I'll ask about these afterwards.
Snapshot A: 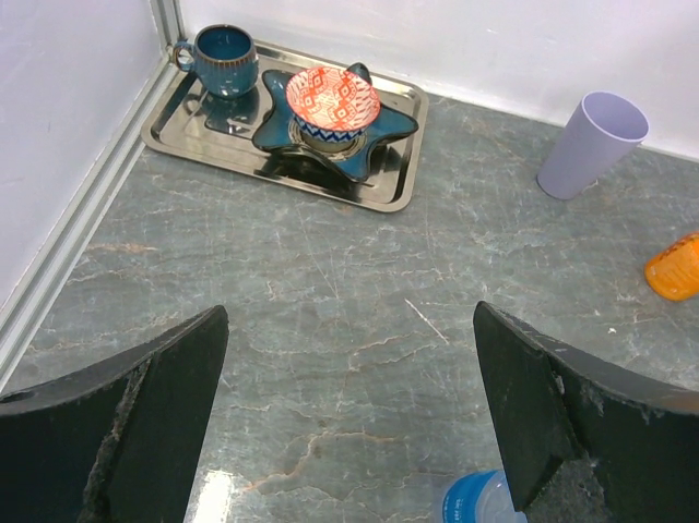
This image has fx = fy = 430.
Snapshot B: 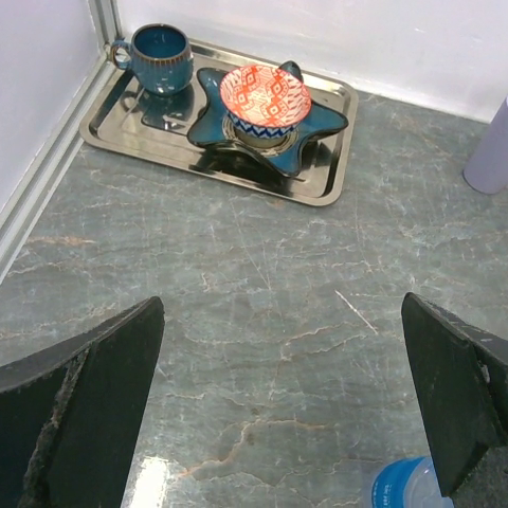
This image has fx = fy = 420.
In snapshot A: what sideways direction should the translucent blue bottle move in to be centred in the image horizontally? left
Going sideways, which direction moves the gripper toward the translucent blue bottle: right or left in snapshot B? right
